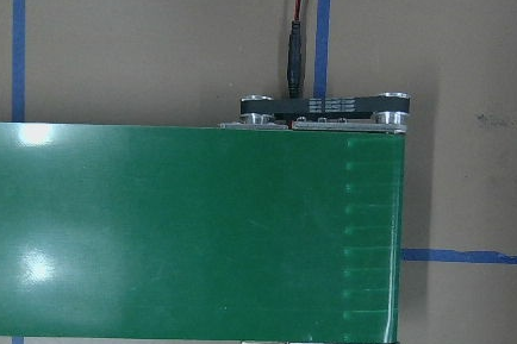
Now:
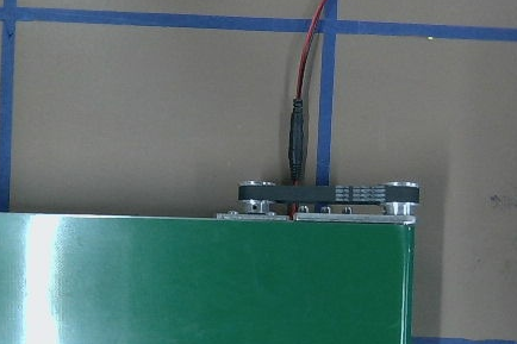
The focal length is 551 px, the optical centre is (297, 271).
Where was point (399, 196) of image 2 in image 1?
[391, 106]
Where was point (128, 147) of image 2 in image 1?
[135, 68]
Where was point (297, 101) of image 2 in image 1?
[295, 23]
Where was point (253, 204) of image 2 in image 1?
[254, 117]
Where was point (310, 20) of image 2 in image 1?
out of view
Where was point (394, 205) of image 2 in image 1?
[386, 114]
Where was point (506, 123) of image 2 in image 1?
[493, 44]
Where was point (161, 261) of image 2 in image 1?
[169, 167]
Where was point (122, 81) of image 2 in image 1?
[128, 5]
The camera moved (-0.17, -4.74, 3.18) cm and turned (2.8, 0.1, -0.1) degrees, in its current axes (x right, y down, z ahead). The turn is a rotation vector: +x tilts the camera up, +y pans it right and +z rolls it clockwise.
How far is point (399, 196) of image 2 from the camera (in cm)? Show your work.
In image 1: (391, 106)
Lens distortion: small
With the camera's turn undone = (391, 106) rotated by (-2.8, -0.1, 0.1) degrees = (389, 135)
Shift in y = 135 - 196 = -61 px
Pixels from centre = 135 - 271 = -136 px
Depth = (focal length * move down - pixels from centre * move ahead) / shift = (551 * (-4.74) - (-136) * 3.18) / (-61) = (-2611.74 - (-432.48)) / (-61) = -2179.26 / (-61) = 35.7 cm
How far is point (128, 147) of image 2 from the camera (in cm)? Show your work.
In image 1: (135, 68)
Lens distortion: small
With the camera's turn undone = (135, 68) rotated by (-2.8, -0.1, 0.1) degrees = (137, 98)
Shift in y = 98 - 147 = -49 px
Pixels from centre = 98 - 271 = -173 px
Depth = (focal length * move down - pixels from centre * move ahead) / shift = (551 * (-4.74) - (-173) * 3.18) / (-49) = (-2611.74 - (-550.14)) / (-49) = -2061.6 / (-49) = 42.1 cm
